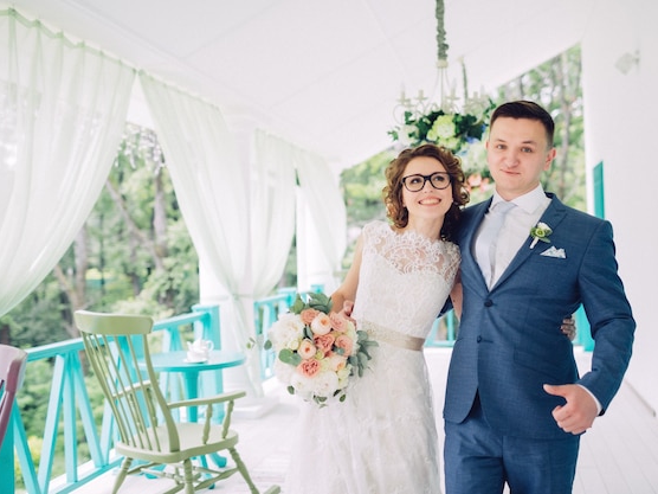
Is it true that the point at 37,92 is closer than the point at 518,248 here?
No

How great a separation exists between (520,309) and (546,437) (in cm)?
34

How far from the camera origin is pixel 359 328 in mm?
2149

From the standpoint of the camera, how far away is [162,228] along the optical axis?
14.5 meters

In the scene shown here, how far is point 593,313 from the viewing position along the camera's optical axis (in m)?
1.64

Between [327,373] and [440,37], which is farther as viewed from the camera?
[440,37]

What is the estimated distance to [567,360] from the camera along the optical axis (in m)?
1.77

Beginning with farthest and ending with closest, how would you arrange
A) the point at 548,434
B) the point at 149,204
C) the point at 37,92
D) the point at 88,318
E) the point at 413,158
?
the point at 149,204, the point at 37,92, the point at 88,318, the point at 413,158, the point at 548,434

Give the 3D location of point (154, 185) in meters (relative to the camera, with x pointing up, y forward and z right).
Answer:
(1.40, 14.64, -3.96)

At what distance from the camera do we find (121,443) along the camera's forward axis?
114 inches

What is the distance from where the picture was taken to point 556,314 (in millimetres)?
1726

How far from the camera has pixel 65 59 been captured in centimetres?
354

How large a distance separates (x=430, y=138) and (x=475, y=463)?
2485 mm

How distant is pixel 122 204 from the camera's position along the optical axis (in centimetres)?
1439

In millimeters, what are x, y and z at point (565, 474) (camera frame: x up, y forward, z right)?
(-607, 1705, 631)

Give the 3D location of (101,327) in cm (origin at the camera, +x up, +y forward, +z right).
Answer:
(-33, 266, -94)

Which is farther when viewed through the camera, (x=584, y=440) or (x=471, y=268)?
(x=584, y=440)

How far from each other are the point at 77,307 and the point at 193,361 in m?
11.0

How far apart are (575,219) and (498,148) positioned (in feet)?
0.95

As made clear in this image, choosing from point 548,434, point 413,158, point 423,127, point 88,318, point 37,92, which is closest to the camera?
point 548,434

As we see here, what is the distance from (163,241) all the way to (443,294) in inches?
516

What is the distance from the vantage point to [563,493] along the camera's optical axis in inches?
66.7

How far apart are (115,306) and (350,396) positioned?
41.5ft
